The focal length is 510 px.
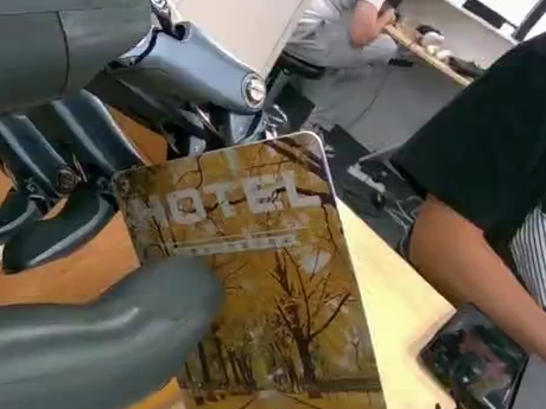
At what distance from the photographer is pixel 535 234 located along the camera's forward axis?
0.618 meters

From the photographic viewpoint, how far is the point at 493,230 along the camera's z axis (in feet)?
2.083

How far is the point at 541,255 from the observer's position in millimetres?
621

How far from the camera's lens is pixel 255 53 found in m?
0.584

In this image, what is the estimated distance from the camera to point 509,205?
61.8 cm

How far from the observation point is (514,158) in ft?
1.969
